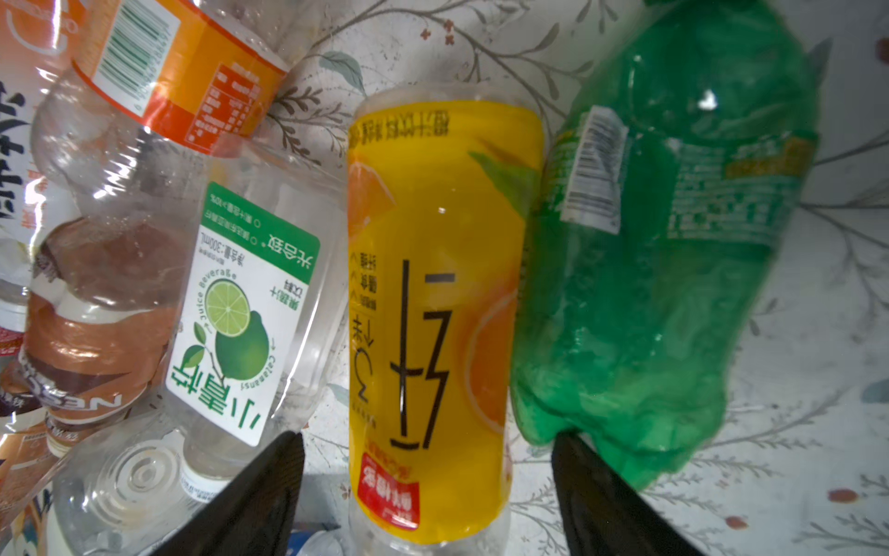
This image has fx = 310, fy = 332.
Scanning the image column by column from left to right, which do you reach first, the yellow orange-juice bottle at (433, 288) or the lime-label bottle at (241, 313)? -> the lime-label bottle
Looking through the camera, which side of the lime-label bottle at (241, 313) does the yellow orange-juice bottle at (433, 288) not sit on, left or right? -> left
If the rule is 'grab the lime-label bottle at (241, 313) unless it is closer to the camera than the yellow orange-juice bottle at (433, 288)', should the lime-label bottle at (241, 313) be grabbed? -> yes
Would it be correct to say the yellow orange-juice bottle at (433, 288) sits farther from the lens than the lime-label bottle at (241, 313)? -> no
